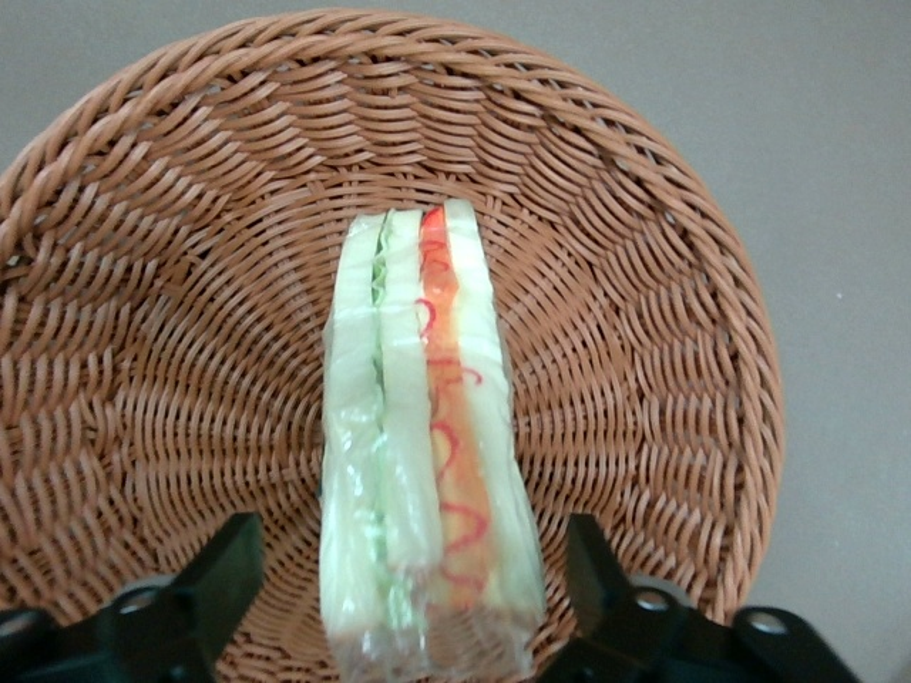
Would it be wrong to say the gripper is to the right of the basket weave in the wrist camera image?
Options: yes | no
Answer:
no
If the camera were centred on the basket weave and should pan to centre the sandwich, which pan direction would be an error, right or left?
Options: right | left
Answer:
left
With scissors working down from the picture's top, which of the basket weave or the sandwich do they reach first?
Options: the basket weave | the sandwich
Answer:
the basket weave
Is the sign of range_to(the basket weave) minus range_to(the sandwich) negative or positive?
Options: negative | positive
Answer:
positive
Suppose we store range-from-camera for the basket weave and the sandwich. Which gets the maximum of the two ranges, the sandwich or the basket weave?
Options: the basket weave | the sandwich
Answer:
the basket weave
